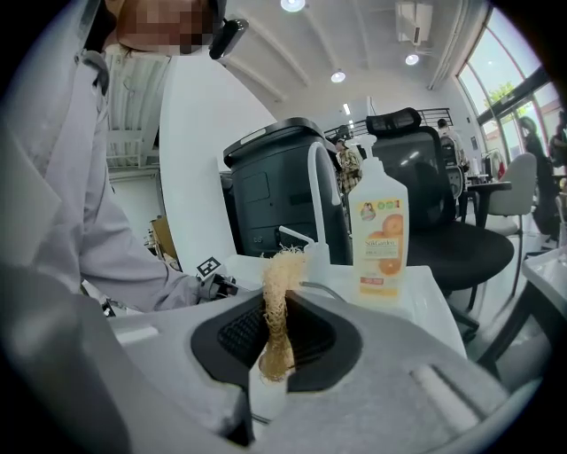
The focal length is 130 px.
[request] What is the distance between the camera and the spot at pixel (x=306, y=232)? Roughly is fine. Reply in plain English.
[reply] The z-distance from the camera to the spot at pixel (x=306, y=232) is 0.55 m.
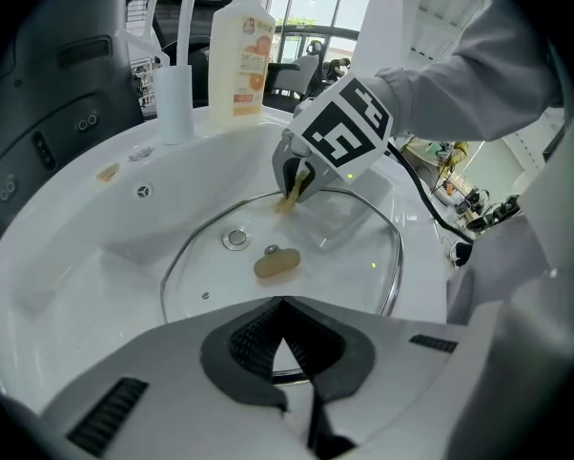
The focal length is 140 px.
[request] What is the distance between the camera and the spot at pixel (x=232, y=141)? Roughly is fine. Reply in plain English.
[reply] The z-distance from the camera to the spot at pixel (x=232, y=141) is 0.23 m.
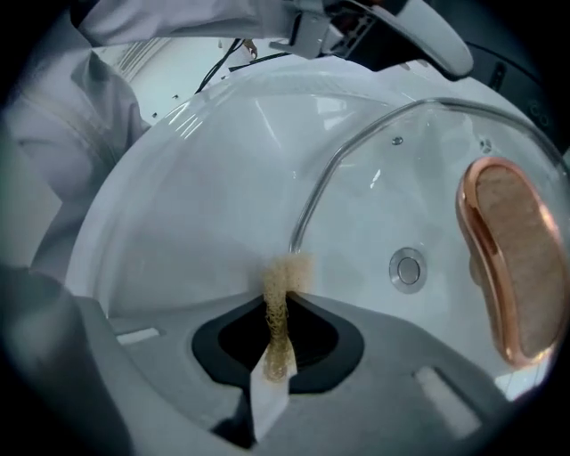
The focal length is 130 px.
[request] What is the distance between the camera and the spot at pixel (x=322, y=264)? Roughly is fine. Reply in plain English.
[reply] The z-distance from the camera to the spot at pixel (x=322, y=264) is 0.17 m.
